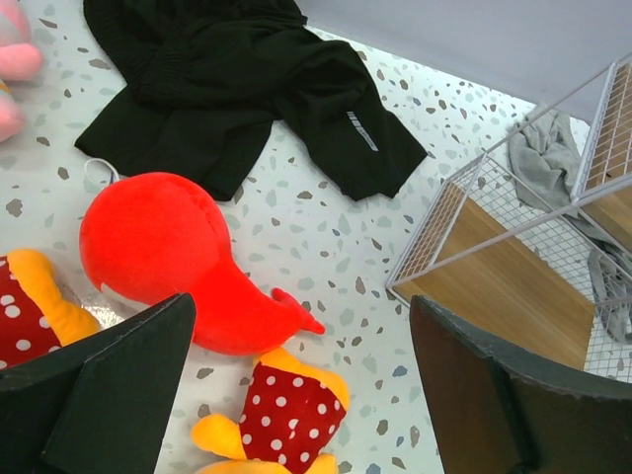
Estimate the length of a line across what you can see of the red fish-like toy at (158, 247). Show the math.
Actual size ≈ 17.8 cm
Edge pixels: (106, 188), (251, 354)
Size in pixels = √((251 - 106)² + (354 - 188)²) = 220 px
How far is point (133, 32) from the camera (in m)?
0.42
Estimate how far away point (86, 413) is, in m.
0.08
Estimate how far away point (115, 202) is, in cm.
28.5
